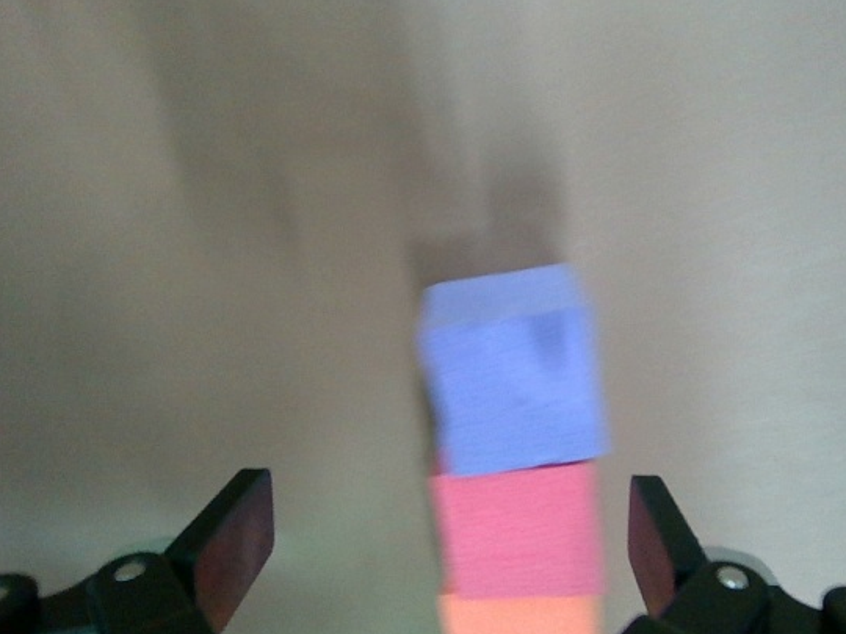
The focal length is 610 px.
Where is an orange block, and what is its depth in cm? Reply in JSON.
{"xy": [470, 620], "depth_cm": 24.5}
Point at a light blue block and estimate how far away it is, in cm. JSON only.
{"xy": [508, 346], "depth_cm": 20.9}
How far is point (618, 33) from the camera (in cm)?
23.8
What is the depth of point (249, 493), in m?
0.14
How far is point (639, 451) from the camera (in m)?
0.28
